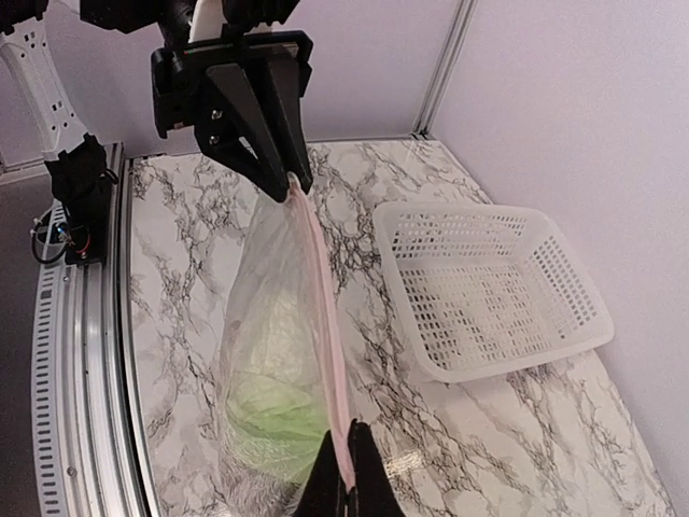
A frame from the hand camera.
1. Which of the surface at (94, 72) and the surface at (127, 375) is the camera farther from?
surface at (94, 72)
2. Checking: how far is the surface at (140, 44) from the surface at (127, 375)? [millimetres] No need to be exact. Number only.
566
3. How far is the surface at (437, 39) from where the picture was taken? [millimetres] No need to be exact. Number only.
755
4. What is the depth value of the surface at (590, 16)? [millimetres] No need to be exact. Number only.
439
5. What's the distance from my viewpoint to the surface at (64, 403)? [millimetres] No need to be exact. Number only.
341
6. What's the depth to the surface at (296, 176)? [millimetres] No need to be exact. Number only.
192
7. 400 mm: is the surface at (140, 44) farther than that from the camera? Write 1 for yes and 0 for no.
1
